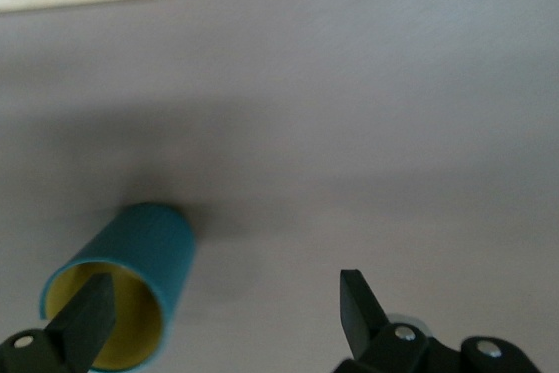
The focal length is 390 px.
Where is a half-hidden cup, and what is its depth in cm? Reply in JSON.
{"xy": [144, 246], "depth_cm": 24.3}
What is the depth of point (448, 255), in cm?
30.9
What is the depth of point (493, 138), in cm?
29.0
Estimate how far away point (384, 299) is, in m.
0.318
